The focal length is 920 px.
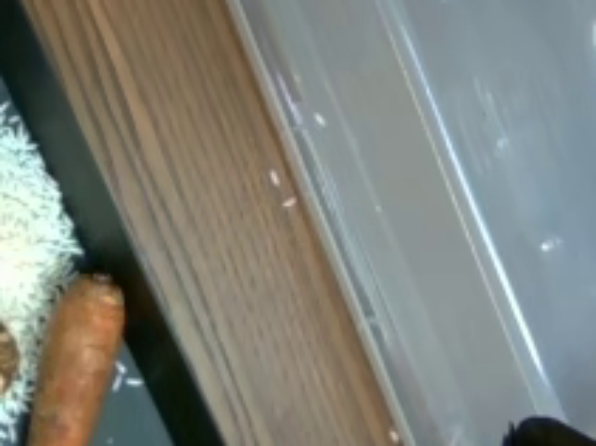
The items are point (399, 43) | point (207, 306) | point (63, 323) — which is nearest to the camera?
point (399, 43)

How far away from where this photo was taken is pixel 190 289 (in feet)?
1.20

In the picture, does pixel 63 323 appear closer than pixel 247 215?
Yes

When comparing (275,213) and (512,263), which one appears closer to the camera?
(275,213)

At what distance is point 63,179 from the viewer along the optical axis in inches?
13.22

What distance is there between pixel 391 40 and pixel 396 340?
6.31 inches

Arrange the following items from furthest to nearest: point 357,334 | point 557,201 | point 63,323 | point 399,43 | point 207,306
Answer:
point 557,201
point 357,334
point 207,306
point 63,323
point 399,43

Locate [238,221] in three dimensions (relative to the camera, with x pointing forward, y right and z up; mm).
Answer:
(372, -24, 1)

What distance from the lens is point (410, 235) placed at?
1.171 feet

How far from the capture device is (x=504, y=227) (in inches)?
16.70

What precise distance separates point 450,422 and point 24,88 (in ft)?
0.73

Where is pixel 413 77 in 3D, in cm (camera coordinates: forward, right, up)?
(27.5, 3.2, 4.2)

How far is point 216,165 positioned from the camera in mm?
366

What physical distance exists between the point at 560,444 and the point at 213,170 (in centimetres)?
27.7

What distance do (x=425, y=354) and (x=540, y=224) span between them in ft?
0.26

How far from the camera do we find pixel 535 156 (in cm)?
42.8

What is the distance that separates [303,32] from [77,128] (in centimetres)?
9.5

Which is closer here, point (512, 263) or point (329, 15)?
point (329, 15)

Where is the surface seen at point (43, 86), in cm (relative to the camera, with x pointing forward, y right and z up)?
(32.9, -9.3, 5.0)

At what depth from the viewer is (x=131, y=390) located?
355 mm

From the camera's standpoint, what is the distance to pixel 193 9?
0.36 m

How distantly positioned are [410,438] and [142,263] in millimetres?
139

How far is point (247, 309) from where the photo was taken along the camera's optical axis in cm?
37.6
